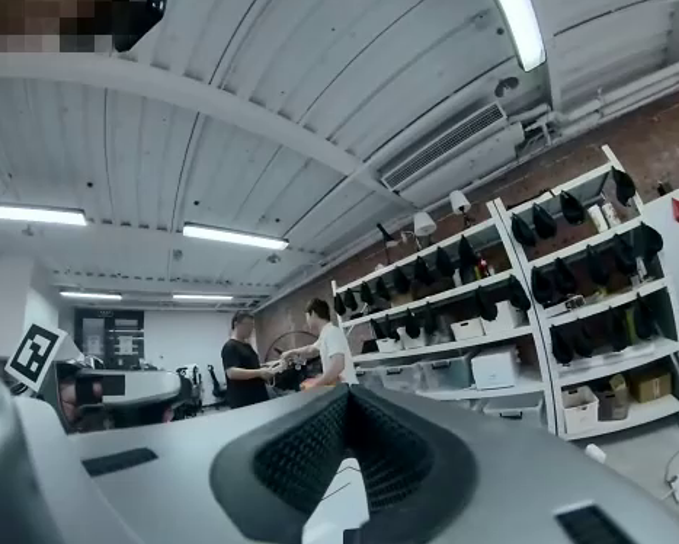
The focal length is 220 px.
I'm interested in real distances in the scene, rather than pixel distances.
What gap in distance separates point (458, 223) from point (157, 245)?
4.192 m

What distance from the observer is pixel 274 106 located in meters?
1.489

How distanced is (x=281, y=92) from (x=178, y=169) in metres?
1.252

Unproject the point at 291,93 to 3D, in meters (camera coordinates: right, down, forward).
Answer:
(-0.375, -1.354, 1.411)

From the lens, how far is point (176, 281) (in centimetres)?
423.6

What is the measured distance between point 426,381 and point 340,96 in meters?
2.584

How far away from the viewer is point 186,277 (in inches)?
163.45

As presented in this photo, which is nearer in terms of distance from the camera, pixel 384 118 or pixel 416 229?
pixel 384 118

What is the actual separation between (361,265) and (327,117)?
226.9 centimetres

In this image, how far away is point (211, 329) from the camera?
540.5cm

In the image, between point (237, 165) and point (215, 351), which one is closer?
point (237, 165)

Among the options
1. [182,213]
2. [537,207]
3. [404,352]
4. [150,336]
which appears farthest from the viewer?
[150,336]

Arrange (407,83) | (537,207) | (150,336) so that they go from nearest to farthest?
(537,207) → (407,83) → (150,336)

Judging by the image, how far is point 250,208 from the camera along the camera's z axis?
267.1 cm

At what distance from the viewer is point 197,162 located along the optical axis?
5.901ft

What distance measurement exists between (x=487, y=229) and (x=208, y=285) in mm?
5298

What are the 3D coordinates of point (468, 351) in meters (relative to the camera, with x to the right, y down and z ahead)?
(1.216, 0.742, 1.803)

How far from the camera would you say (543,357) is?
3.687 ft

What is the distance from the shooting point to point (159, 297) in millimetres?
4273

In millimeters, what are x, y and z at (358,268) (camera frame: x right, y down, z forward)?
(308, -61, 3572)

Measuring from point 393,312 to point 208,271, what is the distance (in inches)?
149.25

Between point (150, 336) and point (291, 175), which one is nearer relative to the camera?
point (291, 175)

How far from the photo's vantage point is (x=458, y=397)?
156.5 cm
